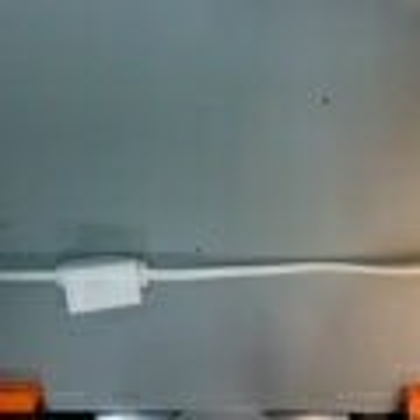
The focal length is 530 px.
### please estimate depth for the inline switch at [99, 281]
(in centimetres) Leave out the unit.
32.8

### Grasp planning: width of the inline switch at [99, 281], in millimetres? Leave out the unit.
33

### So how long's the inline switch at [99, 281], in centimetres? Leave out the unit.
4.9

